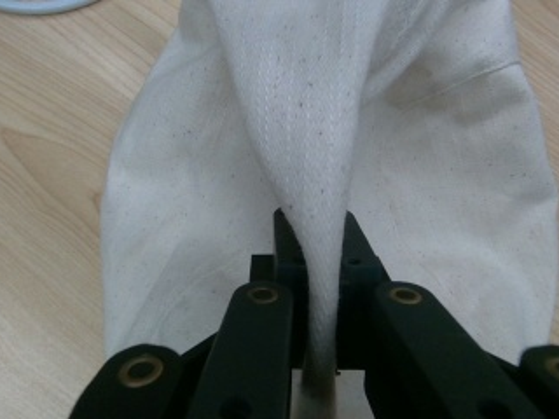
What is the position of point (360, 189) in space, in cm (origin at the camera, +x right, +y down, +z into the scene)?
(3.6, -0.9, 17.1)

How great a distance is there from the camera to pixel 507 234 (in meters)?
0.167

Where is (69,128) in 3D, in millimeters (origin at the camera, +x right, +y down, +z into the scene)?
(-102, -39, 182)

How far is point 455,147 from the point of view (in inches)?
6.35

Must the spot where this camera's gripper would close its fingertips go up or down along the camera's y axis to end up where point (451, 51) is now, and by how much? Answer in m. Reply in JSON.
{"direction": "up", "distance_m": 0.063}

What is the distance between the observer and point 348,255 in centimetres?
8.4

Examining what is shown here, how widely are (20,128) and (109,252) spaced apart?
77 mm

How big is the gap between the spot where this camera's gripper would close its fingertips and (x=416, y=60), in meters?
0.074

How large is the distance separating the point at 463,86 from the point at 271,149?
100mm

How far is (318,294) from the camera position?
0.080 metres

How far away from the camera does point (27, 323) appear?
0.169 m

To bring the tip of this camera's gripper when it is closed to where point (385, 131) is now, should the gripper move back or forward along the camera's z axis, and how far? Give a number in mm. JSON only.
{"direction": "forward", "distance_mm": 53}

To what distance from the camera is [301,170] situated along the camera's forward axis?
82mm

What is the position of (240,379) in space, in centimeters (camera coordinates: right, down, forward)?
(-0.5, 2.3, 5.1)

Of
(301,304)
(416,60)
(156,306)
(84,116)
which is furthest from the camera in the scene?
(84,116)

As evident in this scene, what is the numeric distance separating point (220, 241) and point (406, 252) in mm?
82

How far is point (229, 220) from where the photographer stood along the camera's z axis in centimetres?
16.3

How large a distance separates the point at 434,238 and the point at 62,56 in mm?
199

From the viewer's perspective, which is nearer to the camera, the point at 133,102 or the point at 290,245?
the point at 290,245

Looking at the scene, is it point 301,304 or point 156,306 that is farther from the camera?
point 156,306

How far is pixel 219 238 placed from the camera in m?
0.163

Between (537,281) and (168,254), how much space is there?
6.35 inches

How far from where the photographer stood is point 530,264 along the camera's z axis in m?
0.166

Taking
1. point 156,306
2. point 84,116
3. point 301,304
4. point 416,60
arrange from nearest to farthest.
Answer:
1. point 301,304
2. point 416,60
3. point 156,306
4. point 84,116

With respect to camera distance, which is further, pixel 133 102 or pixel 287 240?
pixel 133 102

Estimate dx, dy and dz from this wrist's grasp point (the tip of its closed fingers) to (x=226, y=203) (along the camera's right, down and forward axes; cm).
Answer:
(-3.1, -0.9, 5.1)

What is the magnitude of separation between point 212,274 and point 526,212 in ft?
0.455
